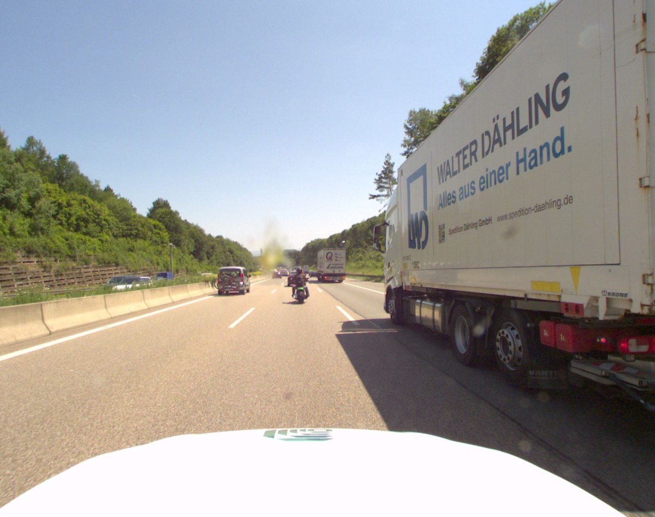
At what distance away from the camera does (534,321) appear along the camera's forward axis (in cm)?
490

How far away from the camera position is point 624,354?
359 cm

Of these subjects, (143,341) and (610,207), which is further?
(143,341)

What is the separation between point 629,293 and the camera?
3436mm

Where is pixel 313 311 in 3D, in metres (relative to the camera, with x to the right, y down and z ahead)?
(-0.60, 1.90, 15.40)

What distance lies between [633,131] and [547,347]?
89.1 inches

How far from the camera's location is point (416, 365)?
21.7 feet

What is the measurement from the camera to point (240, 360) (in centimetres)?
689

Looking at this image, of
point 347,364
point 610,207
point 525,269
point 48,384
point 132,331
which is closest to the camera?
point 610,207

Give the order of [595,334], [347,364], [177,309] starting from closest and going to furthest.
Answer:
1. [595,334]
2. [347,364]
3. [177,309]

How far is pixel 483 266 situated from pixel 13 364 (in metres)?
7.53

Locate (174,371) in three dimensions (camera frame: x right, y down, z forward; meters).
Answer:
(-2.34, 1.68, 6.18)

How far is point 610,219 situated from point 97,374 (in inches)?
253

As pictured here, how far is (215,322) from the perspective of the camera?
1211 cm

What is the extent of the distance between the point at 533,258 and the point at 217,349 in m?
5.62

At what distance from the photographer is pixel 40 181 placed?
54.8m

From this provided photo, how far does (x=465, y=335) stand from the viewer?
6.94 meters

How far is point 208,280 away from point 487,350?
25992 mm

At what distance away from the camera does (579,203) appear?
4000 mm

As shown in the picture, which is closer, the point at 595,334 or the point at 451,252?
the point at 595,334

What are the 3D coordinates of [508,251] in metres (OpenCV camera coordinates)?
(2.10, -0.07, 5.26)

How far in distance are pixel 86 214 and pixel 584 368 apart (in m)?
76.6

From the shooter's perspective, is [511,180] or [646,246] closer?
[646,246]
